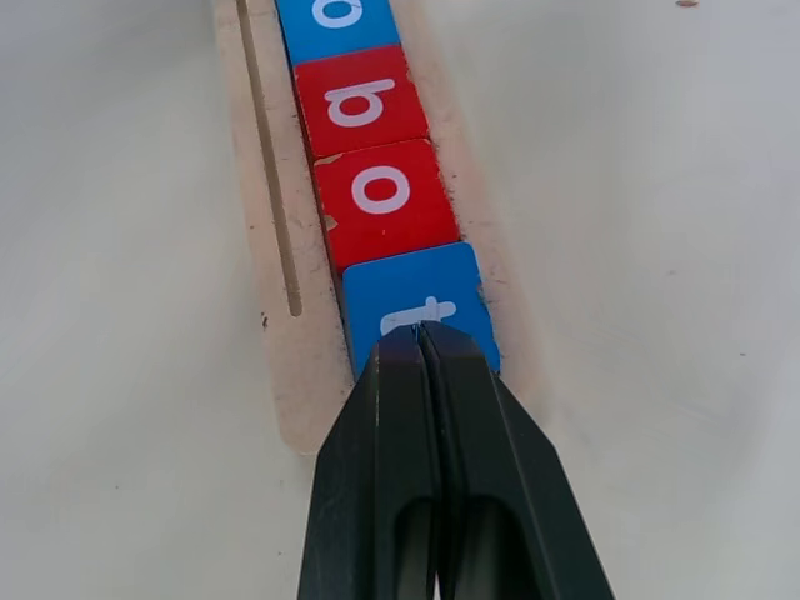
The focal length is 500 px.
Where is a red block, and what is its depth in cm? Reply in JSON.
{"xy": [359, 100], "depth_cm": 13.1}
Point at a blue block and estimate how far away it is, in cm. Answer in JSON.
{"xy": [431, 284], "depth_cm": 10.9}
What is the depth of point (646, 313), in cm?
13.5
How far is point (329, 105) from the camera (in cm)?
13.0
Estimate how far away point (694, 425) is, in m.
0.12
